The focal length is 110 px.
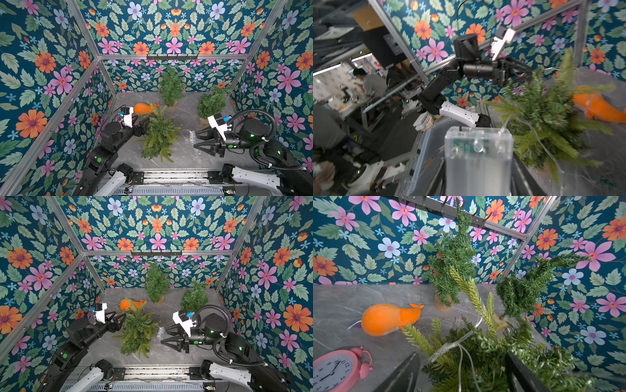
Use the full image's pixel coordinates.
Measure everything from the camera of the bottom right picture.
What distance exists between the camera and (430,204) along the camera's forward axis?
0.44 meters

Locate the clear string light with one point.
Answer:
[444, 348]

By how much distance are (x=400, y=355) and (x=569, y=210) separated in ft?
3.42

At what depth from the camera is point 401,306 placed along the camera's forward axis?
0.52 meters

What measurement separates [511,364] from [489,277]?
89.6 centimetres

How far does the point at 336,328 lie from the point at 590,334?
1.13 metres

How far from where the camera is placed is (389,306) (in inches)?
15.53

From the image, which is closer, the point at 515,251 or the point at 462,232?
the point at 462,232

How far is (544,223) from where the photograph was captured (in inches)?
27.87

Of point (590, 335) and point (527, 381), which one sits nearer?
point (527, 381)

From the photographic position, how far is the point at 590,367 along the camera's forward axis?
582mm

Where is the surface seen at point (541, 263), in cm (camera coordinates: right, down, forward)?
(28.7, -10.9, 40.4)

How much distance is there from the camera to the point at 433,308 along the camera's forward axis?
1.893 ft

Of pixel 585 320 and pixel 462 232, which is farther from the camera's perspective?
pixel 585 320

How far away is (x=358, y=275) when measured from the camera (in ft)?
1.70

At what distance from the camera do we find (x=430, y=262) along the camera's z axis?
45.9 cm

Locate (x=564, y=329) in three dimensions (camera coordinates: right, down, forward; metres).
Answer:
(0.611, 0.196, 0.666)

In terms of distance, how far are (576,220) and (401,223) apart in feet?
2.87

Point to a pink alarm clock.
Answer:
(333, 368)
